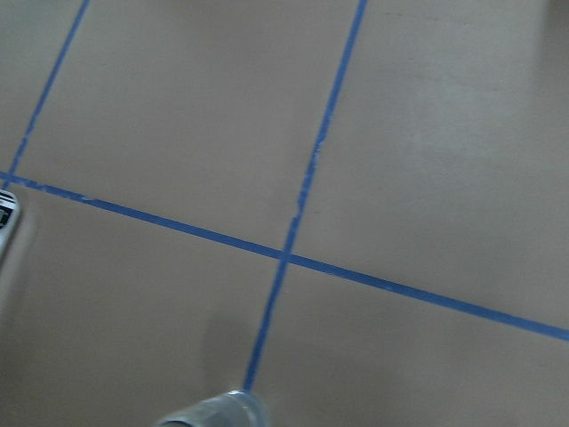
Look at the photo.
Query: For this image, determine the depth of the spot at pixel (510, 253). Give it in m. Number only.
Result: 0.411
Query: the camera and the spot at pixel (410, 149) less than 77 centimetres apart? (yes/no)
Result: yes
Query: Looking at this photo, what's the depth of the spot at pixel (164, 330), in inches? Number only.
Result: 17.9
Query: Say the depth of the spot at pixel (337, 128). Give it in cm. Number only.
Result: 48.0
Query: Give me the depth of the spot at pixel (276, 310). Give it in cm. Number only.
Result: 43.9
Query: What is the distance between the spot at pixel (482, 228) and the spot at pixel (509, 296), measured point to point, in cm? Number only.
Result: 7.1
